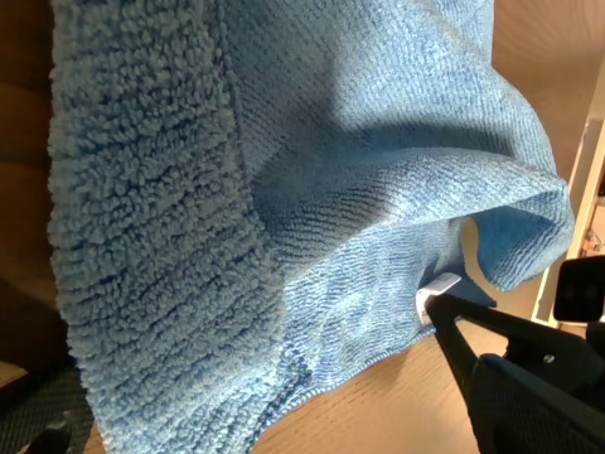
### In the photo, does the small white tag at (446, 279) lie right or left of the cloth at (290, 134)?
Right.

### On screen, must the small white tag at (446, 279) move down or up to reach the cloth at (290, 134)?
Up.

